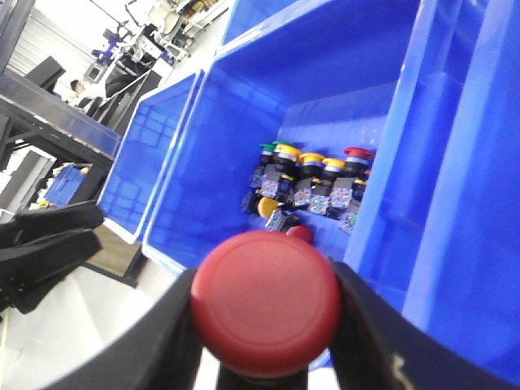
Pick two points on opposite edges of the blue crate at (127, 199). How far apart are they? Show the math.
Real size ≈ 30.9 cm
Opposite edges: (115, 231), (171, 85)
Apparent size = √((171 - 115)² + (231 - 85)²) = 156 px
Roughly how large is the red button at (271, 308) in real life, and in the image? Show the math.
Real size ≈ 3.4 cm
Opposite edges: (213, 250), (318, 355)
Apparent size = √((318 - 213)² + (355 - 250)²) = 148 px
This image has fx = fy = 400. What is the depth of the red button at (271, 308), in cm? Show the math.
Depth = focal length · real size / apparent size = 400 · 3.4 / 148 = 9.2 cm
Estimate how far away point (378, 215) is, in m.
0.238
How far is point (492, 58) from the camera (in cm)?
21.3
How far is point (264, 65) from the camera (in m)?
0.573
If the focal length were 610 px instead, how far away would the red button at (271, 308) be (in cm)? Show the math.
Depth = focal length · real size / apparent size = 610 · 3.4 / 148 = 14.0 cm
